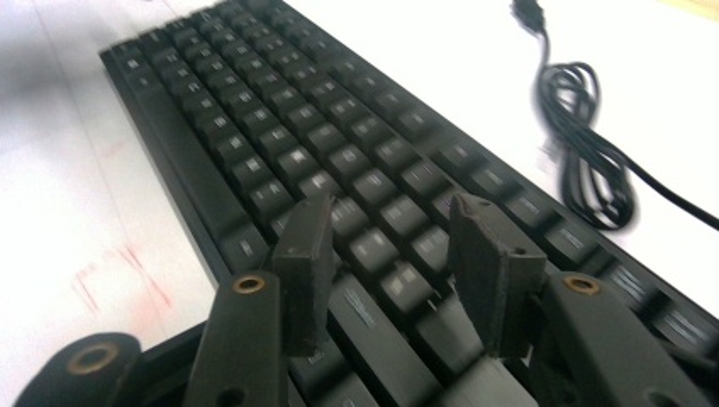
foreground pick, the black plastic keyboard located at (339,170) vs the spot at (535,114) = black plastic keyboard located at (339,170)
the spot at (424,126) depth estimate (cm) = 17.5
camera depth of the spot at (677,165) (cm) = 18.4
camera range to the spot at (699,19) (cm) = 26.4
